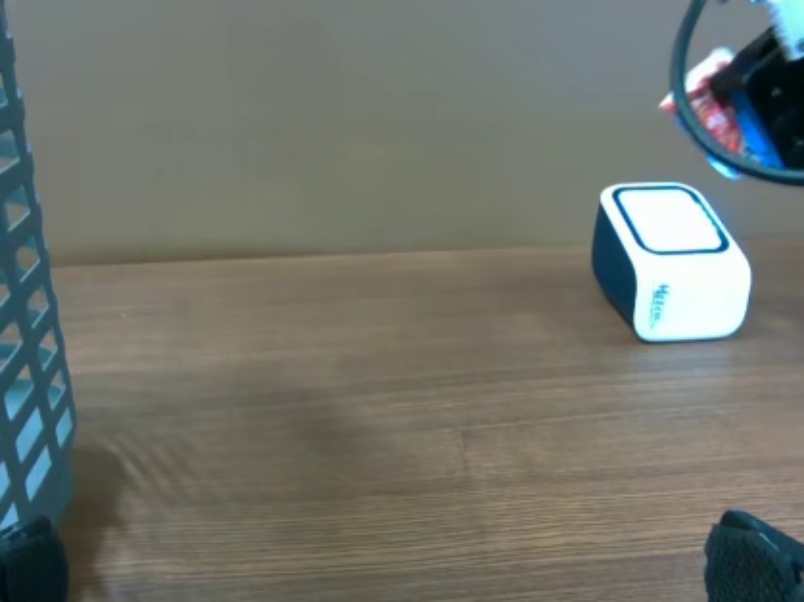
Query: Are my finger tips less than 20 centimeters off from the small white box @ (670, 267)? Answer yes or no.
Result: No
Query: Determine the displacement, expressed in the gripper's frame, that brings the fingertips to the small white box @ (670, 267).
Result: 20.1 centimeters right / 8.5 centimeters down / 35.3 centimeters forward
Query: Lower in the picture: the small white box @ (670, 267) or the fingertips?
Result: The fingertips
